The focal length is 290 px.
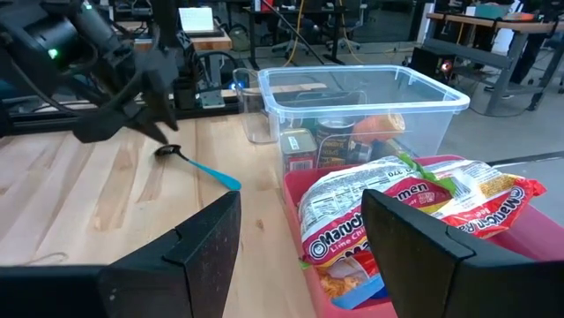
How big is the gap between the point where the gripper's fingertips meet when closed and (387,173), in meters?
0.176

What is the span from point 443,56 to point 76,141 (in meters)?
3.501

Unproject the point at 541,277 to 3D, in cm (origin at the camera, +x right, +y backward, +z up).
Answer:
(4.2, -4.6, -1.9)

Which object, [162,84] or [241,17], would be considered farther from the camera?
[241,17]

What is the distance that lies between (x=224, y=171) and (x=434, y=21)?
12.932 feet

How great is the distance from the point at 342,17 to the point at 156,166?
4.891m

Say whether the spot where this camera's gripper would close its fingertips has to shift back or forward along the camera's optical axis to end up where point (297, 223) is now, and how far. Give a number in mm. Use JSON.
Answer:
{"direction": "forward", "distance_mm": 174}

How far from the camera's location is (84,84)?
1.867 feet

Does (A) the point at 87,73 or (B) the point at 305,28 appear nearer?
(A) the point at 87,73

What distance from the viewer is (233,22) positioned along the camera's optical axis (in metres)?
4.577

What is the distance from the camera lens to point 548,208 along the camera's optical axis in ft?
5.442

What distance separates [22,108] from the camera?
64.8 cm

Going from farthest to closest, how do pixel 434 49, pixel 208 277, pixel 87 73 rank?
pixel 434 49
pixel 87 73
pixel 208 277

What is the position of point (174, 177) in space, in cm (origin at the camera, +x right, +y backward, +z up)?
(-17.2, -46.2, -3.1)

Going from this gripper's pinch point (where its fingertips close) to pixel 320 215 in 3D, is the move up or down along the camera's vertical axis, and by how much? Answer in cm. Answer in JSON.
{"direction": "down", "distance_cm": 3.0}

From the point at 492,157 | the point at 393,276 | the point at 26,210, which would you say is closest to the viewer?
the point at 393,276

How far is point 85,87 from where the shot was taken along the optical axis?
0.576 m

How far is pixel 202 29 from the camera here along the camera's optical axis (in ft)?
5.776

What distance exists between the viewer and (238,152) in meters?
0.536

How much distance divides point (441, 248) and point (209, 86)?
0.780 metres

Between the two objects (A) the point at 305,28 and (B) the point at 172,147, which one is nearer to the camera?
(B) the point at 172,147

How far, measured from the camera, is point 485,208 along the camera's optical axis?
26.3 centimetres

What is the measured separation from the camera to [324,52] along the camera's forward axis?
465.8 centimetres

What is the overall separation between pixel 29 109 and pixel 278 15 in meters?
3.710

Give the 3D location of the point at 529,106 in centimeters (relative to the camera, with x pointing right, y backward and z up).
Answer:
(263.3, -302.2, 55.3)

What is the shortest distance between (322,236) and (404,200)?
0.234 feet

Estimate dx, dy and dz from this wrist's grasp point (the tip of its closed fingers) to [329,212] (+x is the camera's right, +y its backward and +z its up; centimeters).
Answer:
(3.0, -13.5, -2.7)
